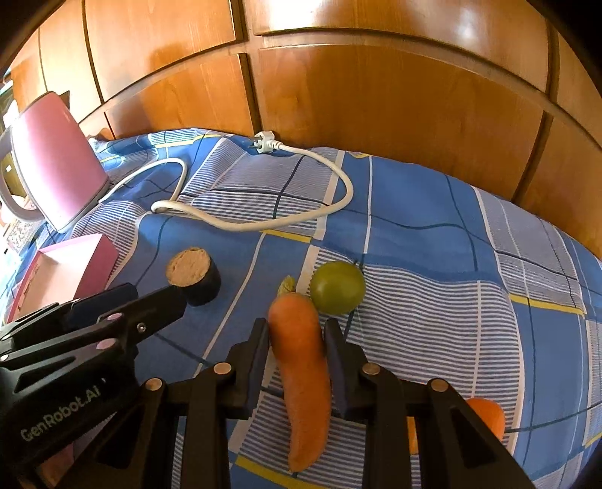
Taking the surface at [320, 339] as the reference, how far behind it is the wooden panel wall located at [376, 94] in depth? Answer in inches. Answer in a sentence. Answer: The wooden panel wall located at [376, 94] sits deeper in the scene than the surface at [320, 339], by 3.6 inches.
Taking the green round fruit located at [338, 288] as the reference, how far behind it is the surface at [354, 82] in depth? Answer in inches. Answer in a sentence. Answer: The surface at [354, 82] sits deeper in the scene than the green round fruit located at [338, 288], by 3.0 inches.
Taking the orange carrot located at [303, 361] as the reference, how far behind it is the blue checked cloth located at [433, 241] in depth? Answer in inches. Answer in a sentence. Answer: The blue checked cloth located at [433, 241] sits deeper in the scene than the orange carrot located at [303, 361], by 2.4 inches.
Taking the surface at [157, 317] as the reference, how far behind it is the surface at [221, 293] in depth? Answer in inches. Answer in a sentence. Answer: The surface at [221, 293] sits deeper in the scene than the surface at [157, 317], by 2.5 inches.
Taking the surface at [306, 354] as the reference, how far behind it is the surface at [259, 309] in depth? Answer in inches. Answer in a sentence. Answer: The surface at [259, 309] sits deeper in the scene than the surface at [306, 354], by 1.7 inches.
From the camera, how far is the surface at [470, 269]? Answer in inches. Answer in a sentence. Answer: The depth of the surface at [470, 269] is 5.5 inches.
